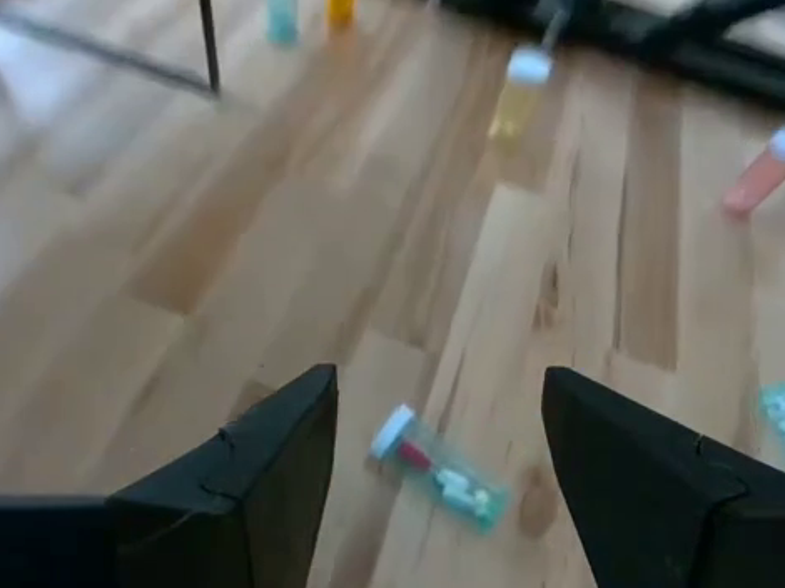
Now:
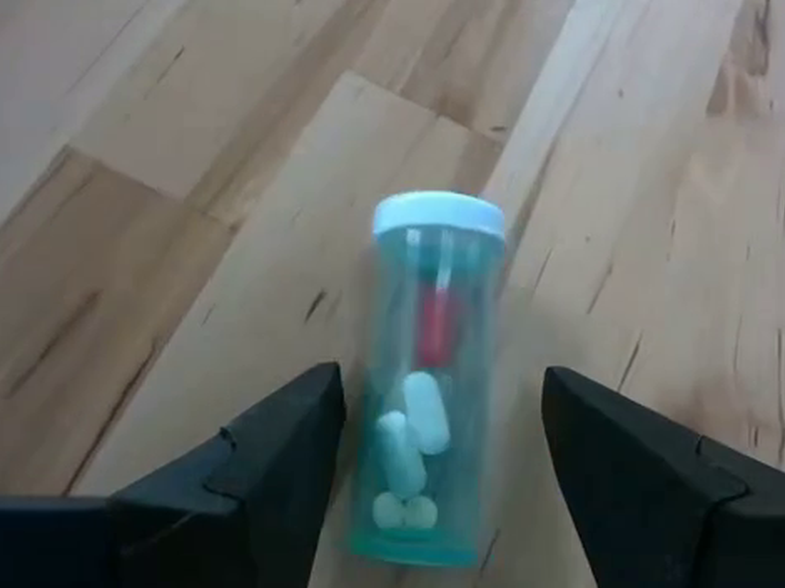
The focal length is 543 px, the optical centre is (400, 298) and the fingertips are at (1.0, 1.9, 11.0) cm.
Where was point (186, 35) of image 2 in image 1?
[295, 317]
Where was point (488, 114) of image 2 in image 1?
[433, 339]
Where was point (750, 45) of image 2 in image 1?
[549, 293]
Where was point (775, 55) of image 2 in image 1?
[561, 297]
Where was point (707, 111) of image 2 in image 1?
[532, 328]
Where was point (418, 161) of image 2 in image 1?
[402, 376]
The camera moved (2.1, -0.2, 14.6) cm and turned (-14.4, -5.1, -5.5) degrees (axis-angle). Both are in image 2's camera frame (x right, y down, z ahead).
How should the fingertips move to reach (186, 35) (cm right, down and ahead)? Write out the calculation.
Match in image 1: (295, 317)
Lens distortion: small
With the camera's turn undone = (295, 317) rotated by (14.4, 5.1, 5.5) degrees = (348, 171)
Shift in x = 348 - 186 = 162 px
Pixels from centre = 348 - 400 = -52 px
Depth = (focal length · move right - pixels from centre · move ahead) / shift = (543 · 2.1 - (-52) · 14.6) / 162 = (1140.3 - (-759.2)) / 162 = 1899.5 / 162 = 11.7 cm
Right of the camera = (x - centre x) · depth / focal length = (186 - 400) · 11.7 / 543 = -4.6 cm
Down from the camera = (y - centre y) · depth / focal length = (35 - 298) · 11.7 / 543 = -5.7 cm
Offset = (right, down, depth) - fingertips = (-4.6, -5.7, 11.7) - (1.0, 1.9, 11.0) = (-5.6, -7.6, 0.7) cm
Would closing now pinch that exact spot? no
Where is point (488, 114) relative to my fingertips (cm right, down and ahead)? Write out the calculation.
Match in image 1: (433, 339)
Lens distortion: small
With the camera's turn undone = (433, 339) rotated by (14.4, 5.1, 5.5) degrees = (485, 207)
Shift in y = 207 - 114 = 93 px
Pixels from centre = 207 - 298 = -91 px
Depth = (focal length · move down - pixels from centre · move ahead) / shift = (543 · (-0.2) - (-91) · 14.6) / 93 = (-108.6 - (-1328.6)) / 93 = 1220 / 93 = 13.1 cm
Right of the camera = (x - centre x) · depth / focal length = (488 - 400) · 13.1 / 543 = 2.1 cm
Down from the camera = (y - centre y) · depth / focal length = (114 - 298) · 13.1 / 543 = -4.4 cm
Offset = (right, down, depth) - fingertips = (2.1, -4.4, 13.1) - (1.0, 1.9, 11.0) = (1.1, -6.3, 2.1) cm
Would closing now pinch that exact spot? no
